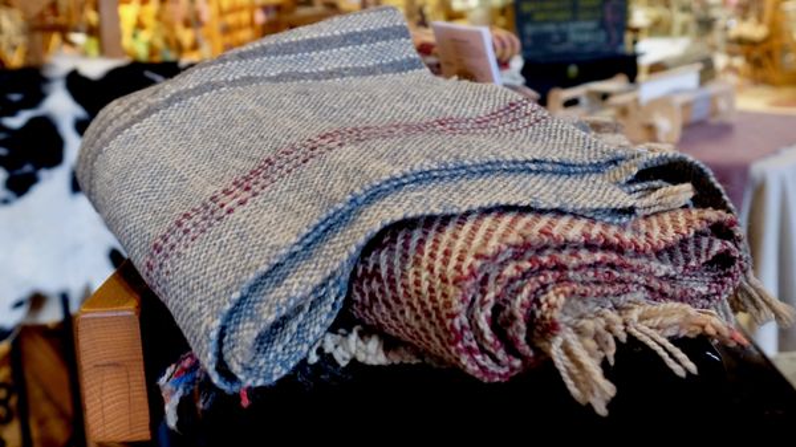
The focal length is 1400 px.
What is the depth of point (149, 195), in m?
1.06
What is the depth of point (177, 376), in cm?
101.2
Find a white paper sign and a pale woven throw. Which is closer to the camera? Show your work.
White paper sign: at (466, 52), depth ≈ 145.9 cm
Pale woven throw: at (327, 178), depth ≈ 97.1 cm
Compare the depths: 97.1 < 145.9
Closer to the camera: pale woven throw
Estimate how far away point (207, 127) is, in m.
1.11
